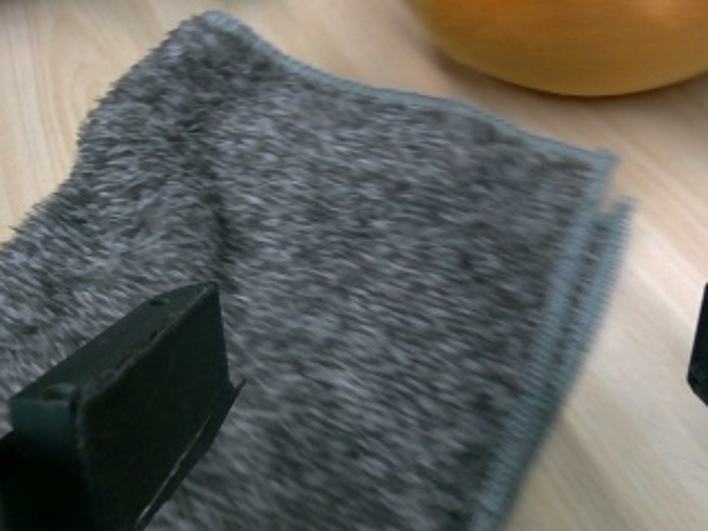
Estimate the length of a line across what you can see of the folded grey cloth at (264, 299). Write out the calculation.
Actual size ~ 17.2 cm
Edge pixels: (30, 215), (556, 405)
Size in pixels = sqrt((556 - 30)**2 + (405 - 215)**2) = 559 px
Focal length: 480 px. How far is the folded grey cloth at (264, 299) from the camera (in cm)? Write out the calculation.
Distance from the camera = focal length * actual size / size in pixels = 480 * 17.2 / 559 = 14.8 cm
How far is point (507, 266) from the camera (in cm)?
14.2
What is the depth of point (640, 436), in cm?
12.4
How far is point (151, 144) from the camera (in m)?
0.161
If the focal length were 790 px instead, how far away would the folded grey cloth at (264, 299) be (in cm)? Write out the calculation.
Distance from the camera = focal length * actual size / size in pixels = 790 * 17.2 / 559 = 24.3 cm
